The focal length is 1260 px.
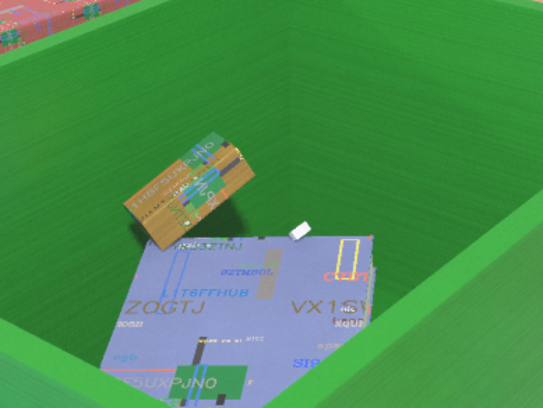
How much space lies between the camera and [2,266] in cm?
66.4

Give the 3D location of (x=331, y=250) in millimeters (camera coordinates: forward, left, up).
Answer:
(649, -31, -24)

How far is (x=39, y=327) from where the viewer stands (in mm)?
700

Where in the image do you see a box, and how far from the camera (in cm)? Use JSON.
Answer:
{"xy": [189, 190], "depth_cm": 65.8}

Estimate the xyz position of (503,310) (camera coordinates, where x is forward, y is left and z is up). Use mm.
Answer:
(470, -87, -40)

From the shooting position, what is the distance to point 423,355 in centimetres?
42.8

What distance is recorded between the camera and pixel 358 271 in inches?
24.87

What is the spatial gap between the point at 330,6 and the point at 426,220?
0.480ft

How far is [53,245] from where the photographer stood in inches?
27.15

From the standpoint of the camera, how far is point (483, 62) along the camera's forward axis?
71.5 cm

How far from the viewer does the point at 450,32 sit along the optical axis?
0.722 metres

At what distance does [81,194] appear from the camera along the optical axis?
0.695 metres

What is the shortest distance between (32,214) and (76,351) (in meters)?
0.100
